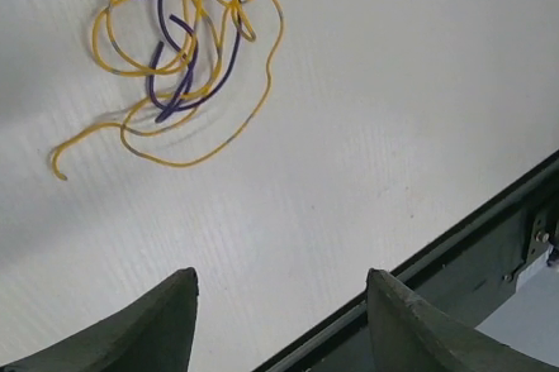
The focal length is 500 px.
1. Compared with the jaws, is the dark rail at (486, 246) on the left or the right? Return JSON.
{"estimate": "right"}
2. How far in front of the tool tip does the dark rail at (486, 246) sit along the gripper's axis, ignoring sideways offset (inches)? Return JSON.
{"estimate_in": 7.4}
